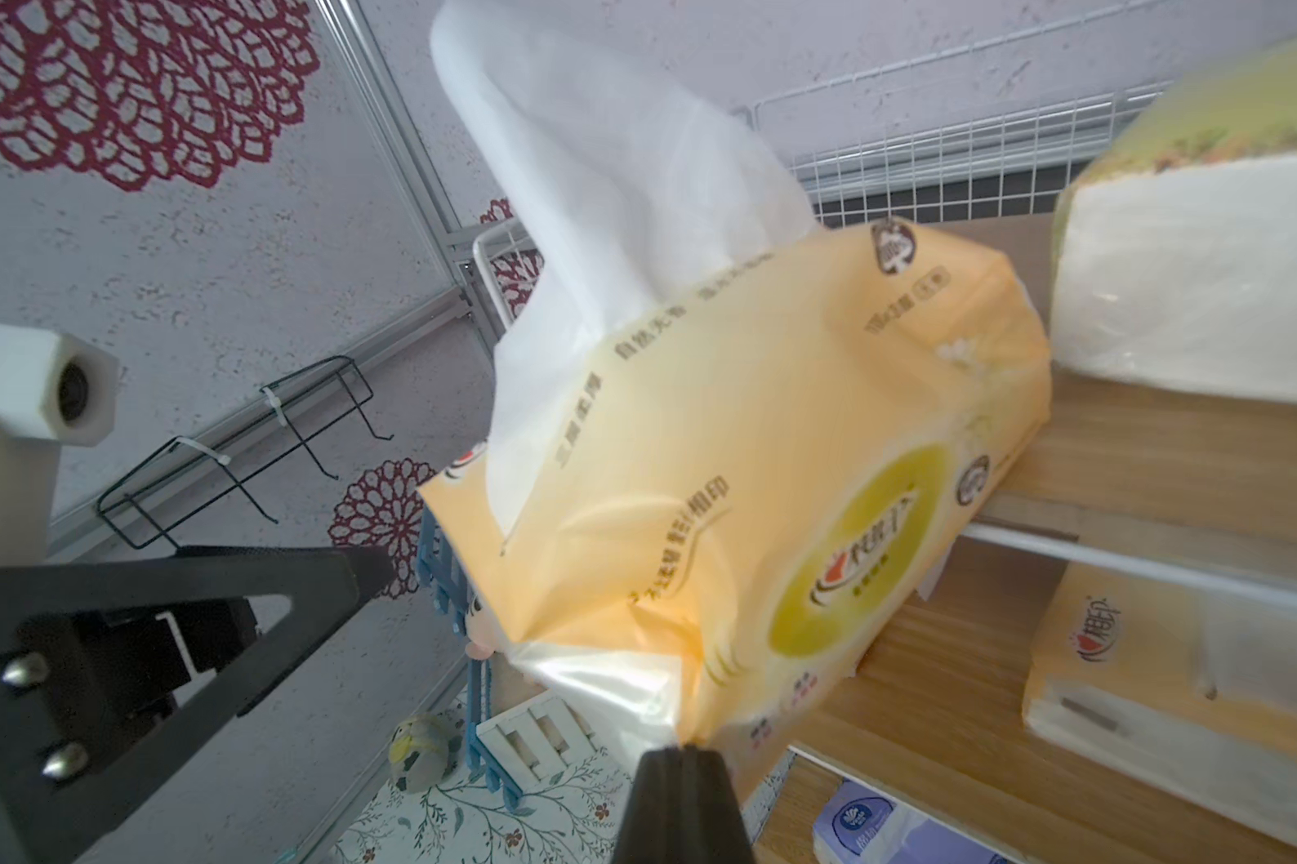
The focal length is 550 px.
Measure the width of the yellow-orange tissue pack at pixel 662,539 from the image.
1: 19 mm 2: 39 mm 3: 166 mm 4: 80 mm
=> 4
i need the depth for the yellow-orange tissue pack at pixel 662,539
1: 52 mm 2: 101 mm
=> 2
